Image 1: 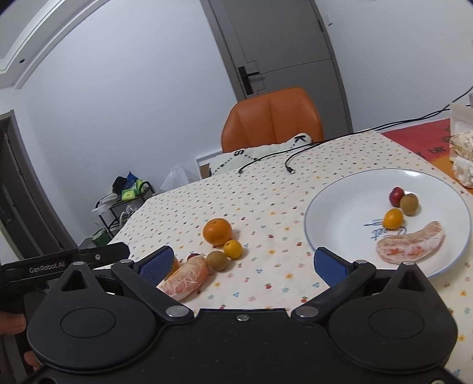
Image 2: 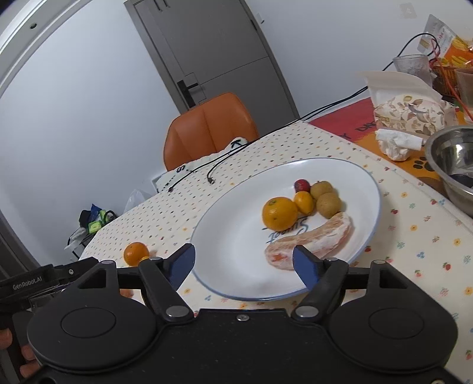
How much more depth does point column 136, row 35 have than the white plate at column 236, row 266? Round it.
approx. 105cm
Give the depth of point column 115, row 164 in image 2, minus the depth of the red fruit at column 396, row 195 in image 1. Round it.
144cm
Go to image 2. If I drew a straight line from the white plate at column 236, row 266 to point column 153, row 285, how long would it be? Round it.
approx. 17cm
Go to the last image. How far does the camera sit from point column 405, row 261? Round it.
approx. 14cm
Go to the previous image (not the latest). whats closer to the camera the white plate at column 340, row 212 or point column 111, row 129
the white plate at column 340, row 212
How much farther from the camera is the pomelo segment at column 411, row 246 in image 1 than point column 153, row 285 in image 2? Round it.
10cm
